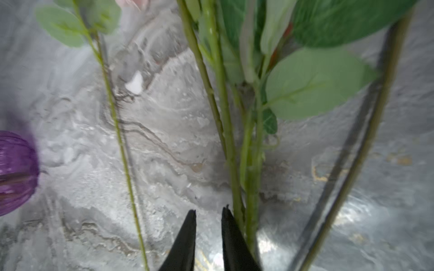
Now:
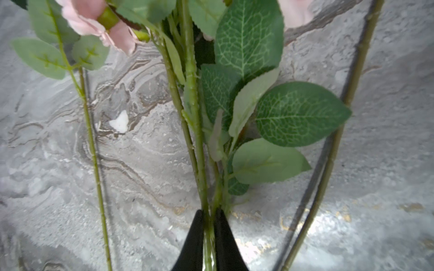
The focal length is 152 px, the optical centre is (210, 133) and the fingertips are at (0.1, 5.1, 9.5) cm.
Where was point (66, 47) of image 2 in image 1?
[81, 11]
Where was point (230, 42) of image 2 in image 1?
out of view
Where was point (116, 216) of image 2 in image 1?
[137, 177]
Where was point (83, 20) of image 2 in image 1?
out of view
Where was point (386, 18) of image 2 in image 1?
out of view
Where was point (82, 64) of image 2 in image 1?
[97, 28]
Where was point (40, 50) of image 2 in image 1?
[59, 18]
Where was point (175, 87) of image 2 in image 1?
[189, 25]
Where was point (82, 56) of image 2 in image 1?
[97, 21]
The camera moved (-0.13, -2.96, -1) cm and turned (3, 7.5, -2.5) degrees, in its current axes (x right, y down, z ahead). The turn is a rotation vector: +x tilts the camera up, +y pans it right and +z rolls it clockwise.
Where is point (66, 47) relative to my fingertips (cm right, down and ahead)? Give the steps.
Same point in image 1: (81, 11)
Lens distortion: small
With the camera's turn undone = (81, 11) rotated by (-3, -7.5, 2.5) degrees = (55, 3)
Parallax in y = 3 − 47 = -44 px
Pixels from centre = 3 − 133 = -130 px
Depth = (focal length × move down − pixels from centre × move ahead) ÷ parallax = (152 × (-2.96) − (-130) × (-1)) ÷ (-44) = (-449.92 − 130) ÷ (-44) = -579.92 ÷ (-44) = 13.2 cm
Right of the camera ≈ -12.6 cm
Down from the camera ≈ -6.9 cm
From the fingertips = (right, down, depth) − fingertips = (-12.6, -6.9, 13.2) − (0.1, 5.1, 9.5) = (-12.7, -12.0, 3.7) cm
Between the fingers? no
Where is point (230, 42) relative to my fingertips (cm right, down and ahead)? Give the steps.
Same point in image 1: out of view, so can't triangulate
Depth ≈ 7.7 cm
Right of the camera ≈ 1.0 cm
Down from the camera ≈ -4.3 cm
From the fingertips = (right, down, depth) − fingertips = (1.0, -4.3, 7.7) − (0.1, 5.1, 9.5) = (0.9, -9.4, -1.8) cm
Between the fingers? no
